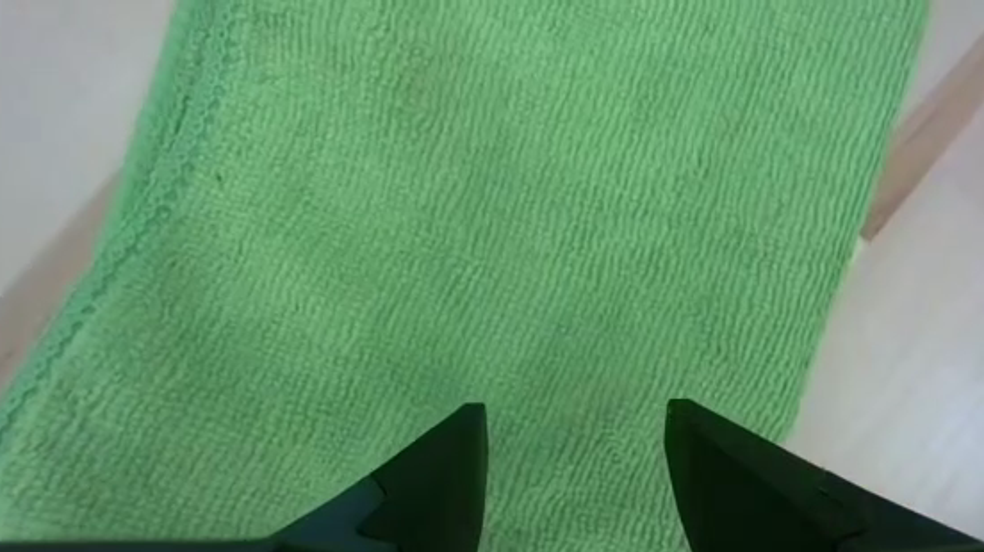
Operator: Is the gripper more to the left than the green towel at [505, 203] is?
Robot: no
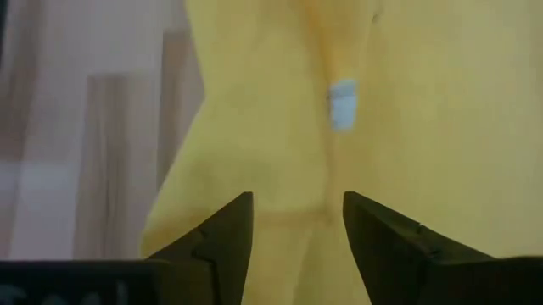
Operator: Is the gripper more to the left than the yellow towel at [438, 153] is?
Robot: yes
